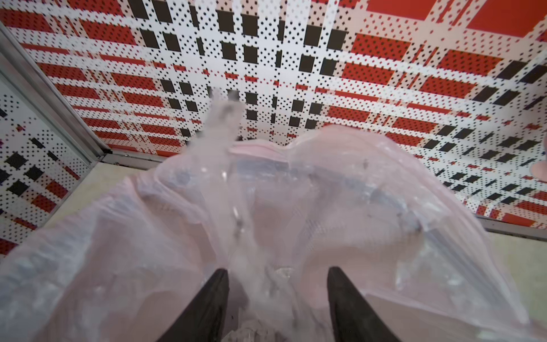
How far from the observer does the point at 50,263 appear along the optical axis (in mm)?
74

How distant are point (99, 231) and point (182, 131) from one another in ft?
1.145

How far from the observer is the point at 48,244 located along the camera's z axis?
0.074 m

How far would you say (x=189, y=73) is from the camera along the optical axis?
0.296m

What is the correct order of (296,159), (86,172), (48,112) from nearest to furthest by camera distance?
(296,159) → (48,112) → (86,172)

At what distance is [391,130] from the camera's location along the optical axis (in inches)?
13.36

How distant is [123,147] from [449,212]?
574 mm

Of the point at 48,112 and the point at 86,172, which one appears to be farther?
the point at 86,172

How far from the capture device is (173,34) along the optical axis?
0.837 feet

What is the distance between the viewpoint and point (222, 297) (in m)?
0.093

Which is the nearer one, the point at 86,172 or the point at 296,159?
the point at 296,159

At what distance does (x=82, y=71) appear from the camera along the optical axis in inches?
12.11

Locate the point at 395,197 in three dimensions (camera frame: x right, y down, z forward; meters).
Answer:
(0.060, 0.013, 0.097)

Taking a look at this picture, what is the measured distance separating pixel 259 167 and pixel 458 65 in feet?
0.999

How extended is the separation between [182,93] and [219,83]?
0.072 metres

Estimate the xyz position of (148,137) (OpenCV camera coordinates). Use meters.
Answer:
(-0.276, -0.064, 0.416)

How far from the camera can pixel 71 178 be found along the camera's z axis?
1.336 ft
